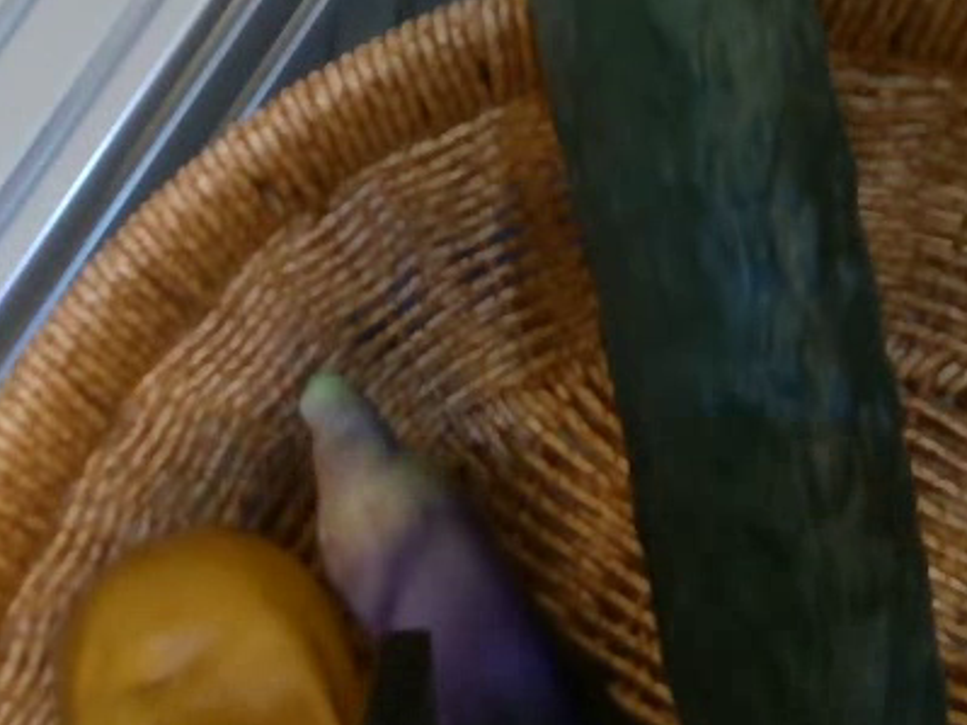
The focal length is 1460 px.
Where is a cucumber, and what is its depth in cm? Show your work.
Pixel: (735, 372)
Endpoints: (616, 390), (879, 336)
Size in the image = sqrt((879 - 616)^2 + (390 - 336)^2) = 268 px
True size ≈ 3.5 cm
Depth = focal length * true size / size in the image = 1460 * 3.5 / 268 = 19.1 cm
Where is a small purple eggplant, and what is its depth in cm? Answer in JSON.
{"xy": [435, 590], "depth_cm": 25.8}
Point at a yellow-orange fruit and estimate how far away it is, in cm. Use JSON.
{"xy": [202, 663], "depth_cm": 23.7}
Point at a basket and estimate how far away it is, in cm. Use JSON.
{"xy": [71, 372], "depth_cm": 24.7}
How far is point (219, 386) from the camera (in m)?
0.27
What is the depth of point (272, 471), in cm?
27.4
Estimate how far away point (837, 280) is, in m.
0.19
